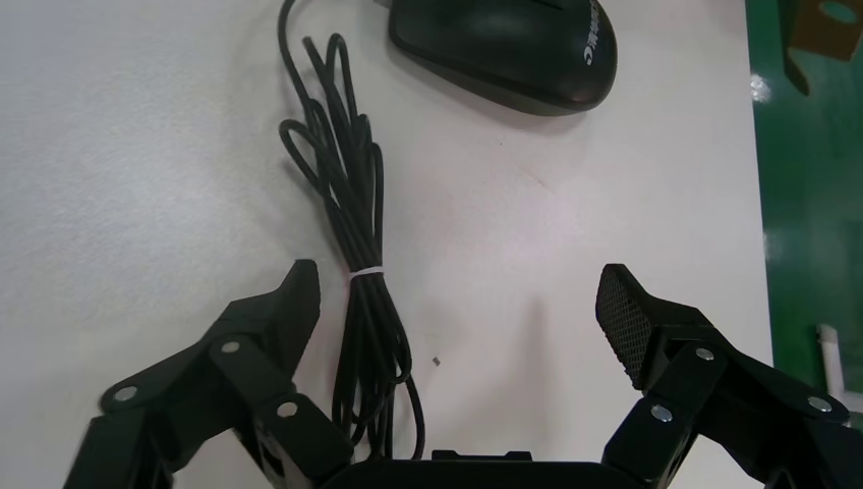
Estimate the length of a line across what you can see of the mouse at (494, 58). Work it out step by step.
True size ≈ 9.7 cm
Edge pixels: (410, 58), (616, 58)
Apparent size = 616 - 410 = 206 px
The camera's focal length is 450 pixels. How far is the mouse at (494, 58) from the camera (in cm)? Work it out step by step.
Distance from the camera = focal length · true size / apparent size = 450 · 9.7 / 206 = 21.2 cm
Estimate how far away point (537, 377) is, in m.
0.211
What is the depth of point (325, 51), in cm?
19.3
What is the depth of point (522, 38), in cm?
19.4
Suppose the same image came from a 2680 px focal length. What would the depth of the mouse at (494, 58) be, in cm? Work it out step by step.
Distance from the camera = focal length · true size / apparent size = 2680 · 9.7 / 206 = 126.2 cm
